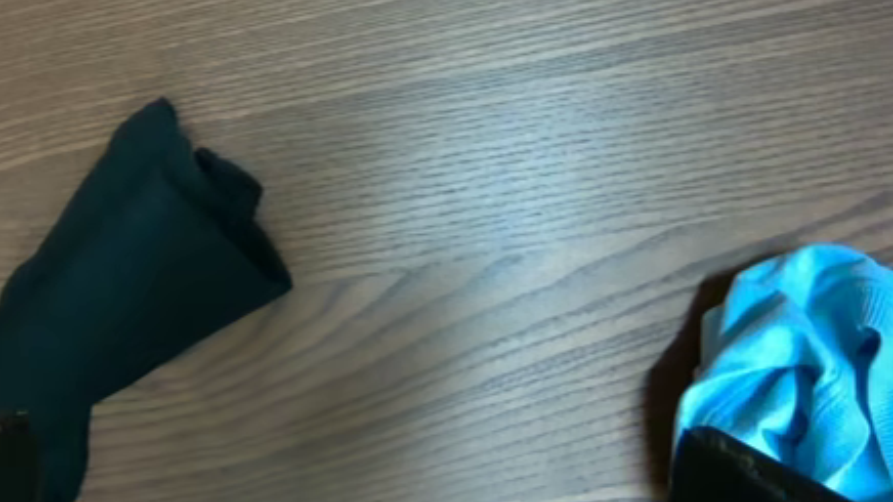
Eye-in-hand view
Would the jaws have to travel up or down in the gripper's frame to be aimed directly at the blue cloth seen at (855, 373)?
Down
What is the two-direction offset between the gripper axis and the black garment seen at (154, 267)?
8.7 cm to the left, 7.4 cm down
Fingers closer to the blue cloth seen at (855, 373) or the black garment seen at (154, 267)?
The black garment
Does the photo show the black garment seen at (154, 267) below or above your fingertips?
Above
